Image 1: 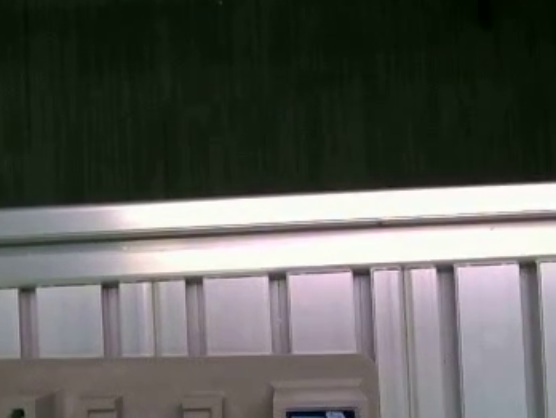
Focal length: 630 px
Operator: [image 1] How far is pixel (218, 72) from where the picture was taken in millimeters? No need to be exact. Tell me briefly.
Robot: Maybe 1161 millimetres.
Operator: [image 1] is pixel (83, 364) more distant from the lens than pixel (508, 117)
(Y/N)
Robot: N
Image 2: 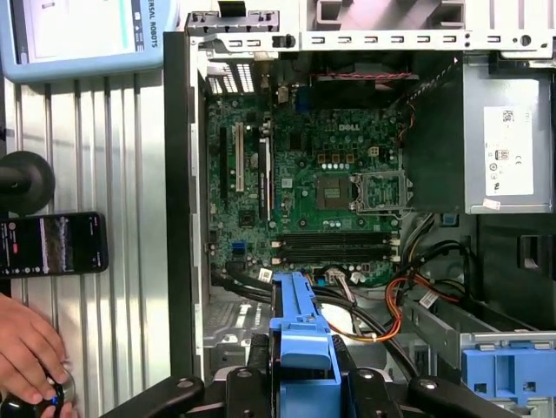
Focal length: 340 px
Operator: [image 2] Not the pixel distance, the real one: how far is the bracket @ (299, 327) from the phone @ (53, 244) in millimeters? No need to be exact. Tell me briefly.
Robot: About 430 millimetres, straight-line.
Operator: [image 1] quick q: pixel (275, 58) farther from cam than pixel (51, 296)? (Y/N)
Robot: Y
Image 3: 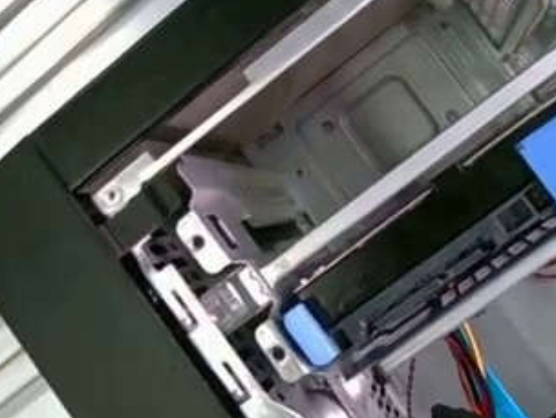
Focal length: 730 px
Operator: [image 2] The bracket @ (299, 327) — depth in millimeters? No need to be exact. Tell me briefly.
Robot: Close to 138 millimetres.
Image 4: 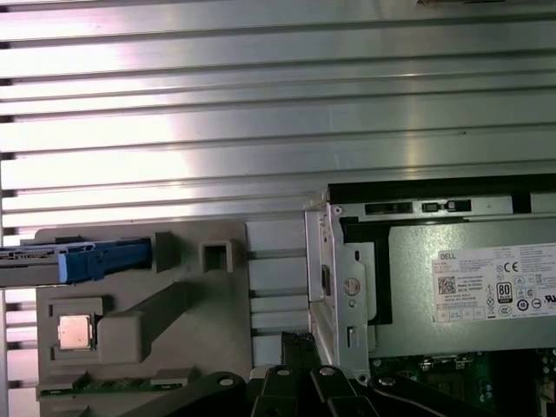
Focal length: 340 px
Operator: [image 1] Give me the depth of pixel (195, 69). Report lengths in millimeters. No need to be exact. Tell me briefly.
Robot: Somewhere near 1162 millimetres.
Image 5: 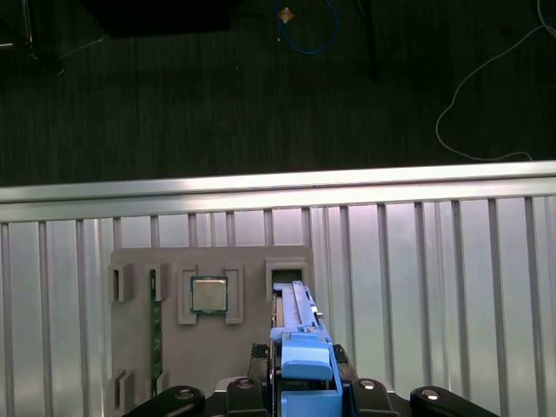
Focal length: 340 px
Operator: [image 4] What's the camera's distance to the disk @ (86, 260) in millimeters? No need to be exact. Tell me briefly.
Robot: 208 millimetres or so.
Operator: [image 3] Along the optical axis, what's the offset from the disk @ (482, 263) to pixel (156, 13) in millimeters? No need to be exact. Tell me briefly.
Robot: Roughly 176 millimetres farther from the camera.
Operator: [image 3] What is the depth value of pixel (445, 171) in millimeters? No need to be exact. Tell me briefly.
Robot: Looks like 184 millimetres.
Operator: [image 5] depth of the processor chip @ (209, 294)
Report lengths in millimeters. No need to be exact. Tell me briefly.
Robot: About 337 millimetres.
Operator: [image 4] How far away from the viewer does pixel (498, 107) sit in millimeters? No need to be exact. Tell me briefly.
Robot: Roughly 364 millimetres.
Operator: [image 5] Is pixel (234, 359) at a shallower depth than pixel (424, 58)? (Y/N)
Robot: Y
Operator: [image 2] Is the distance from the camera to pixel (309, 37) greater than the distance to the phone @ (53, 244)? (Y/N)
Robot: N
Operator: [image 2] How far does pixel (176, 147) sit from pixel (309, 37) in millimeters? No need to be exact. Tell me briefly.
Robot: ~143 millimetres
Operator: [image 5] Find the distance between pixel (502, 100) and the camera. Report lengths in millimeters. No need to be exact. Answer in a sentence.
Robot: I'd say 1207 millimetres.
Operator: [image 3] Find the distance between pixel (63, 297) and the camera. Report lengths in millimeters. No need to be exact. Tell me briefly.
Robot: Roughly 183 millimetres from the viewpoint.
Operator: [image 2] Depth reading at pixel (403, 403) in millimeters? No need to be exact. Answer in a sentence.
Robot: That's 104 millimetres.
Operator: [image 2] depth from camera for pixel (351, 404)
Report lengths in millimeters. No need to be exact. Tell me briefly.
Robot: Around 101 millimetres.
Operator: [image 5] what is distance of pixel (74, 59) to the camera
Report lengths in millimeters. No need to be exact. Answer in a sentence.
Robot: It's roughly 1177 millimetres from the lens.
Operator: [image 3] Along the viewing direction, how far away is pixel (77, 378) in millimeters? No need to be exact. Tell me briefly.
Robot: Close to 183 millimetres.
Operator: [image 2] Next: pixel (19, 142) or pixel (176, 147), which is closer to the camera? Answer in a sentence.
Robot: I'd say pixel (176, 147).
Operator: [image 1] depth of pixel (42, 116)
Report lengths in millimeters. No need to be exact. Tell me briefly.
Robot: Looks like 1156 millimetres.
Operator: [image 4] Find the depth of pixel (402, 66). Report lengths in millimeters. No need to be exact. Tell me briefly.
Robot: Maybe 365 millimetres.
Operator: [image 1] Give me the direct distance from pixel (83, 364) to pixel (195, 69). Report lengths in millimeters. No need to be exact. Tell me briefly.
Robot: About 932 millimetres apart.
